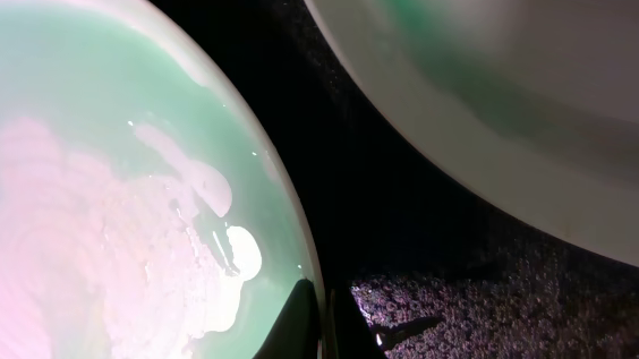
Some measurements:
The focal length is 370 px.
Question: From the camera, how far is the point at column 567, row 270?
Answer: 3.6 inches

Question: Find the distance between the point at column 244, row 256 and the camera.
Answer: 3.9 inches

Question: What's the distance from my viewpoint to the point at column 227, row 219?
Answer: 3.9 inches

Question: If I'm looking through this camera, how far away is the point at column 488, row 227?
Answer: 3.7 inches

